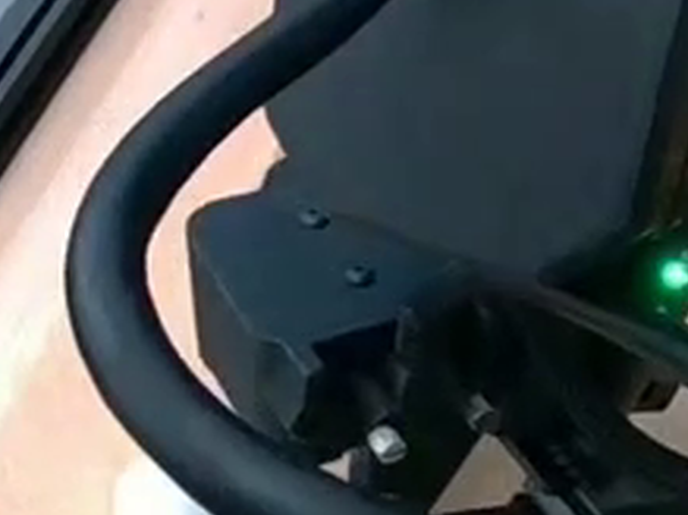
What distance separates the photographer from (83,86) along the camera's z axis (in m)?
0.458

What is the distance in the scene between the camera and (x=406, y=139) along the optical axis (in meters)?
0.148

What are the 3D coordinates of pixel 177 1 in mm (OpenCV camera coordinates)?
(-69, -109, 470)

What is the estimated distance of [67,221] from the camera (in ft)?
1.367

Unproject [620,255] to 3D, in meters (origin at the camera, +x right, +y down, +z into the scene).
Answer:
(0.038, 0.000, 0.137)

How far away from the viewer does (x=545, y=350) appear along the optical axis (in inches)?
5.42

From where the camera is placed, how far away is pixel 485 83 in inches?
5.52

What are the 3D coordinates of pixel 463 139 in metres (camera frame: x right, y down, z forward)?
(0.017, -0.016, 0.143)

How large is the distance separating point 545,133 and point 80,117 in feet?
1.118

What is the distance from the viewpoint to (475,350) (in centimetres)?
13.7

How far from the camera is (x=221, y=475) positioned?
75 mm

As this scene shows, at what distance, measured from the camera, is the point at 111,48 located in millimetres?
466

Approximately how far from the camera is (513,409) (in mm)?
140
